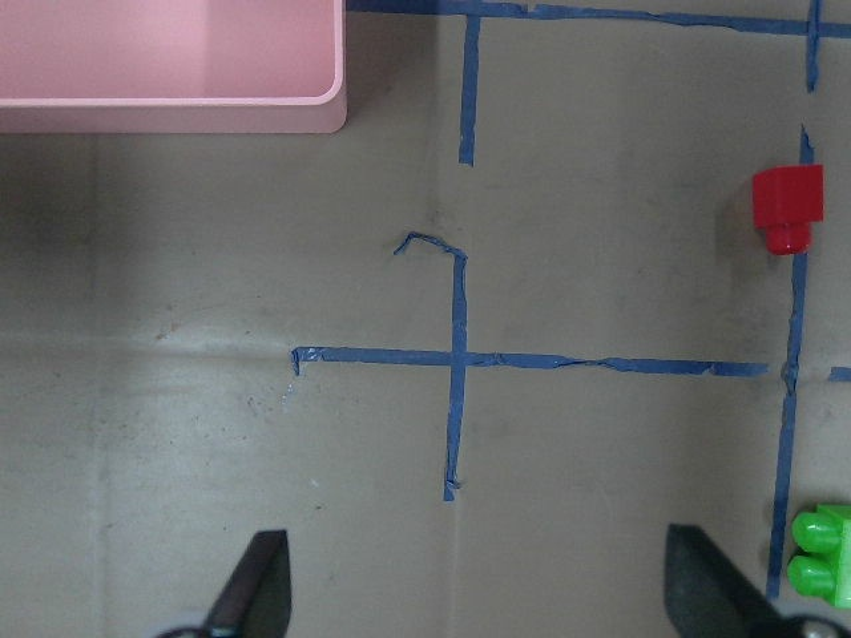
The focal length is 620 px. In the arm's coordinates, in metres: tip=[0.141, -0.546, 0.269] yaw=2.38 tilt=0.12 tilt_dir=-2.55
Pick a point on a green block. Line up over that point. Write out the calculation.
Green block: at (821, 552)
Going straight down, the gripper lands at: (437, 403)
Gap right in the image: about 0.264 m
Gap up in the image: about -0.110 m
Image right, in the arm's axes = (cos(yaw), sin(yaw)) = (cos(2.38), sin(2.38)) = (-0.724, 0.690)
Image up, in the arm's axes = (-sin(yaw), cos(yaw)) = (-0.690, -0.724)
Move = gap right * image right + gap up * image up = 0.264 * (-0.724, 0.690) + (-0.110) * (-0.690, -0.724) = (-0.115, 0.262) m
Target = tip + move = (0.141, -0.546) + (-0.115, 0.262) = (0.026, -0.284) m
Length of the move = sqrt((-0.115)^2 + 0.262^2) = 0.286 m
Lined up to begin with (within 0.02 m)? 0.286 >= 0.02, so no
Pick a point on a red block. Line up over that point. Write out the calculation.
Red block: at (785, 206)
Going straight down, the gripper lands at: (437, 403)
Gap right in the image: about 0.228 m
Gap up in the image: about 0.126 m
Image right, in the arm's axes = (cos(yaw), sin(yaw)) = (cos(2.38), sin(2.38)) = (-0.724, 0.690)
Image up, in the arm's axes = (-sin(yaw), cos(yaw)) = (-0.690, -0.724)
Move = gap right * image right + gap up * image up = 0.228 * (-0.724, 0.690) + 0.126 * (-0.690, -0.724) = (-0.252, 0.066) m
Target = tip + move = (0.141, -0.546) + (-0.252, 0.066) = (-0.111, -0.480) m
Length of the move = sqrt((-0.252)^2 + 0.066^2) = 0.260 m
Lined up to begin with (within 0.02 m)? 0.260 >= 0.02, so no
